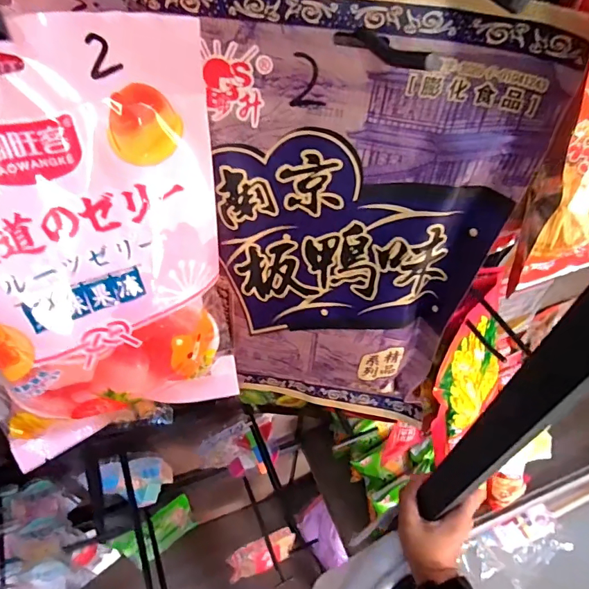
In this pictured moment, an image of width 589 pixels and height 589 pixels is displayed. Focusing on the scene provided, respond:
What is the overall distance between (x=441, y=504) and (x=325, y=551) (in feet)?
2.658

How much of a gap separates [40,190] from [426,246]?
7.55 inches

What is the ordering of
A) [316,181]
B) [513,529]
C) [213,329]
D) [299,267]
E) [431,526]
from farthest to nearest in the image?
[513,529], [431,526], [213,329], [299,267], [316,181]

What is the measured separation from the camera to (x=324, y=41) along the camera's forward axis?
19.4 centimetres

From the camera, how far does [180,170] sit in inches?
8.84

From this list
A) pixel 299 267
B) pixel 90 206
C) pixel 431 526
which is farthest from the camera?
pixel 431 526

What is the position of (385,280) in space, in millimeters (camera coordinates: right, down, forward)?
(53, -8, 253)

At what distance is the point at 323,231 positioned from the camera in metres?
0.250

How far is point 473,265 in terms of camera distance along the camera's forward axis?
9.37 inches

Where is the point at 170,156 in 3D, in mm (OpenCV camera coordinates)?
(-62, -68, 219)

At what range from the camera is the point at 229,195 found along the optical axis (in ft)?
0.794

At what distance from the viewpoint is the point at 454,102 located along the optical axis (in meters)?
0.203

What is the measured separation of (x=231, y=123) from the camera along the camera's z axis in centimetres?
22.2

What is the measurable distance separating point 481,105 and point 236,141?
0.387ft

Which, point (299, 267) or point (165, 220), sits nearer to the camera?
point (165, 220)

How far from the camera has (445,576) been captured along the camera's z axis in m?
0.435

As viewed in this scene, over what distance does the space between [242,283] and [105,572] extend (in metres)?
1.008

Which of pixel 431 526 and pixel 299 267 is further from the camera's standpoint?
pixel 431 526

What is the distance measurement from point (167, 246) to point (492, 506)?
892 mm

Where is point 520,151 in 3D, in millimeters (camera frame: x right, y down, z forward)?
(104, -65, 203)

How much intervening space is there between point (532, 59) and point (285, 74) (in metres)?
0.104

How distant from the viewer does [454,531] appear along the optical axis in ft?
1.442

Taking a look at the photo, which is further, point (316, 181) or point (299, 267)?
point (299, 267)
